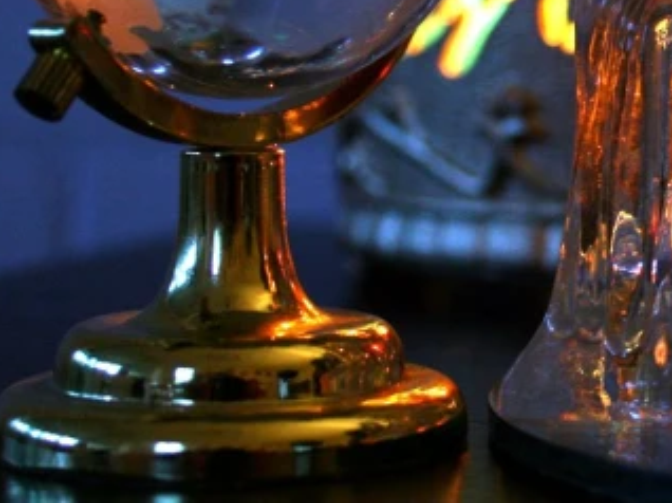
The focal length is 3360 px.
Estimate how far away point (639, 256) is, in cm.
36.5
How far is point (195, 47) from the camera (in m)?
0.357
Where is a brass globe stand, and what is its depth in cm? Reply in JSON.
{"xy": [220, 320], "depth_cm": 36.2}
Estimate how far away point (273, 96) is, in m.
0.368
